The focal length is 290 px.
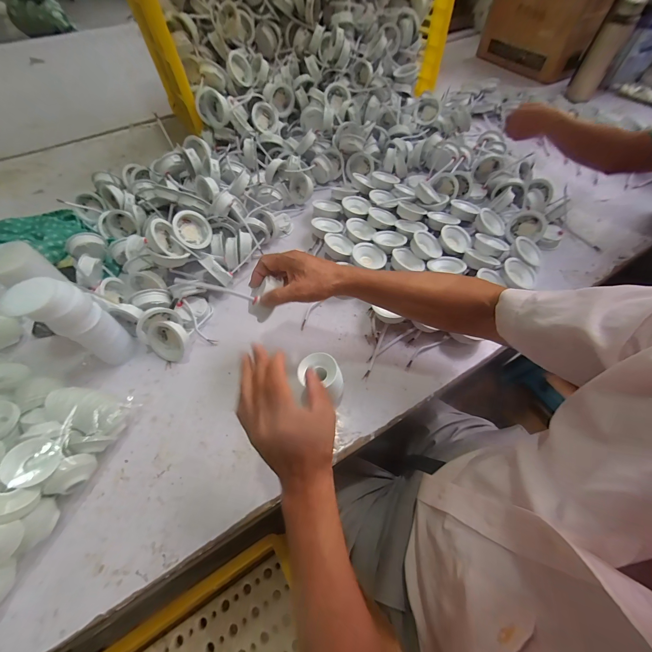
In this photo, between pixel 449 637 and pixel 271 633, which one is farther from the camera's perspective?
pixel 271 633

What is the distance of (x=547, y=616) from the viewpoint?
178mm

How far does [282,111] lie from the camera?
77.7 centimetres

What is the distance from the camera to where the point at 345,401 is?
0.463 metres

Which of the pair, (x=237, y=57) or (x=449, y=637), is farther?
(x=237, y=57)

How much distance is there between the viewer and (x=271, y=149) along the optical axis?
756 millimetres

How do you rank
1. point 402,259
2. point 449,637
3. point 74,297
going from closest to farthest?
1. point 449,637
2. point 74,297
3. point 402,259

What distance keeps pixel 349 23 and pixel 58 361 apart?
104.9 centimetres

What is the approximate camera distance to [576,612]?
0.546 feet

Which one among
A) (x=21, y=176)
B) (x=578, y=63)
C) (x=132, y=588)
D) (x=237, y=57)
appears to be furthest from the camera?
(x=578, y=63)

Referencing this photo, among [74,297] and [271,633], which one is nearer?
[74,297]

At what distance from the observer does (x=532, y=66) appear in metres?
1.031

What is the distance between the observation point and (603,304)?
0.269 meters

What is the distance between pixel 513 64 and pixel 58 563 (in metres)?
1.792

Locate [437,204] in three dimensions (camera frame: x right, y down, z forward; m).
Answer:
(0.254, -0.277, 0.661)

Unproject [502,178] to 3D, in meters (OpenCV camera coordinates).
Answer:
(0.404, -0.339, 0.665)

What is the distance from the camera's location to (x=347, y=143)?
71.1cm

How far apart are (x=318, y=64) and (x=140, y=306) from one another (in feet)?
2.638

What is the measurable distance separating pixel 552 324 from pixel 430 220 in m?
0.432

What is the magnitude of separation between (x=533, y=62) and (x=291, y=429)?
1484 millimetres

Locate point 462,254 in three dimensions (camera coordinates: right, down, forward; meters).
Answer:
(0.281, -0.148, 0.597)

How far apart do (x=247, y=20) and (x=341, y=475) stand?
1.129 m

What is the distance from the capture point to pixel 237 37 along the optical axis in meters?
0.761
